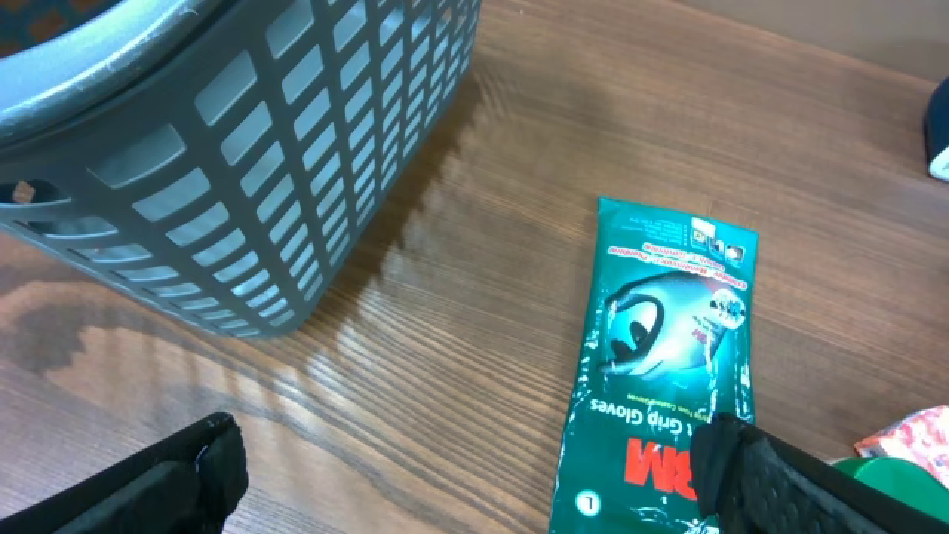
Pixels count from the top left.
Along the gripper's own up/down axis, how far is the grey plastic basket at (205,157) from the gripper's pointing line? (Unit: centimetres)
Answer:
3.4 up
Teleop check — nudging the hand 20 centimeters forward, would it still be short of the grey plastic basket at (205,157)?
Answer:
nope
What is the depth gap between the gripper fingertips and the teal packet at (663,370), along the approach direction only? (Unit: centimetres)
Answer:
21.5
Say whether the grey plastic basket at (205,157) is left of the gripper.
Answer:
yep
From the wrist camera, does the teal packet at (663,370) show up left or right of the gripper?
Answer:
right
